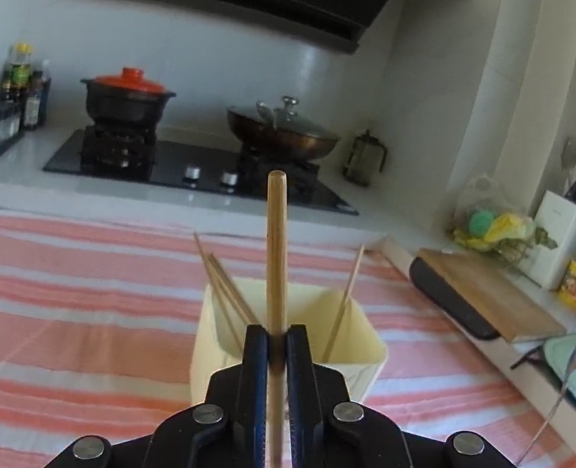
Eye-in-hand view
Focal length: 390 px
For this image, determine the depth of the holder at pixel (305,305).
around 0.41 meters
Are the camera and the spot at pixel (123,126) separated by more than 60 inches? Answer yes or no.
no
